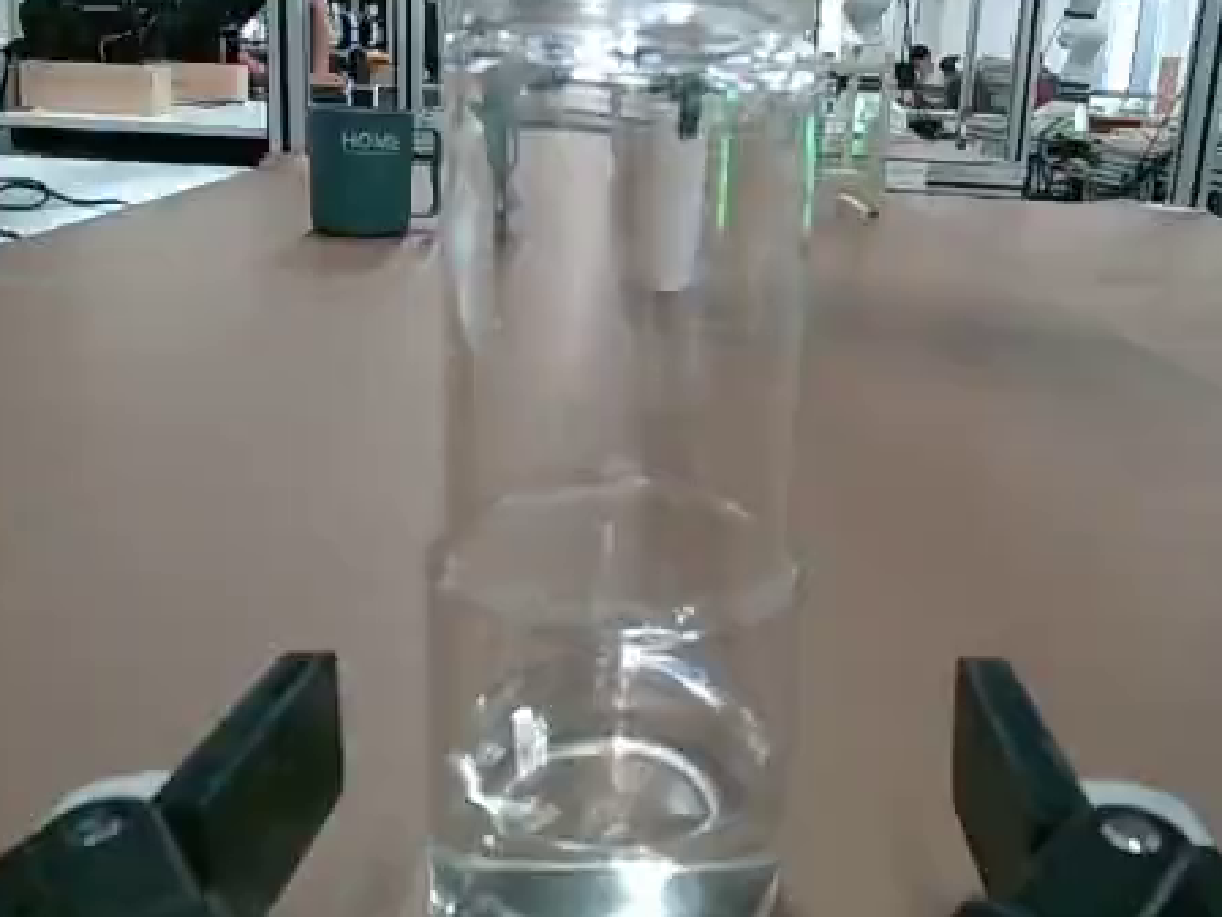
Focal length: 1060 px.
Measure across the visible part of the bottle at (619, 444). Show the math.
Real size ~ 5.4 cm
Edges: (446, 439), (791, 450)
Size in the image = sqrt((791 - 446)**2 + (450 - 439)**2) = 345 px
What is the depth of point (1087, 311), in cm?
73.1
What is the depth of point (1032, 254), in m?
0.96
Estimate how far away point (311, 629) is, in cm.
27.1
